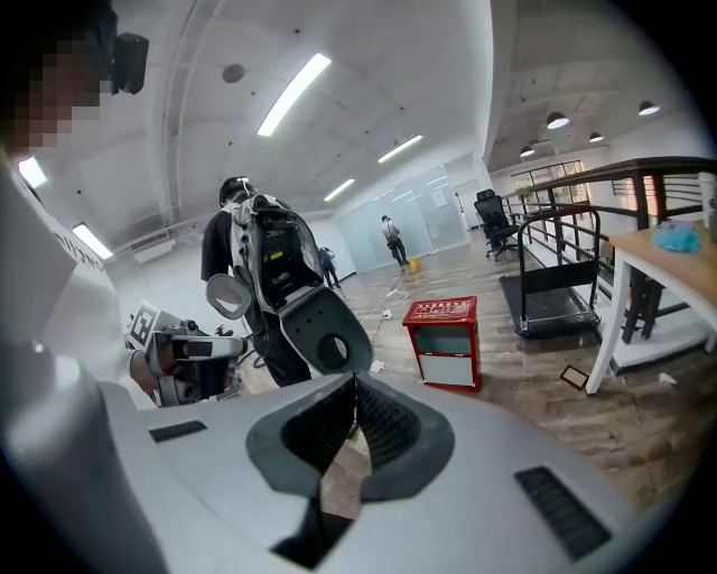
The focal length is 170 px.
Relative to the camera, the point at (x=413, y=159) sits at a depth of 164 in.
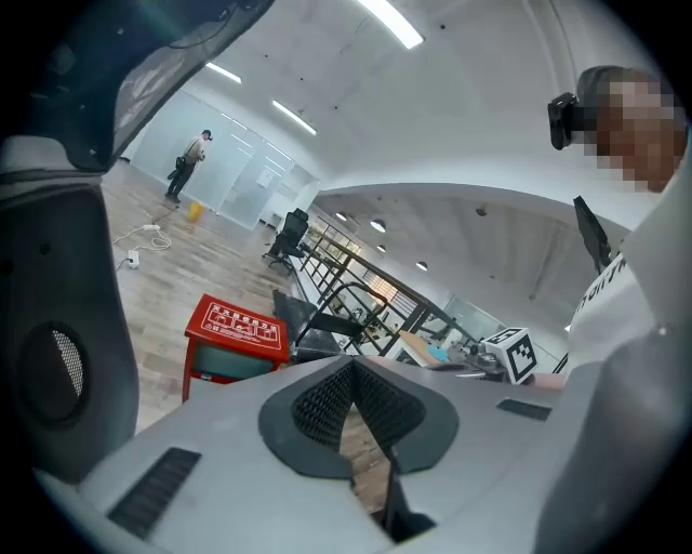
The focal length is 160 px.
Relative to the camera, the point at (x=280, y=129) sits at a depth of 136 in.
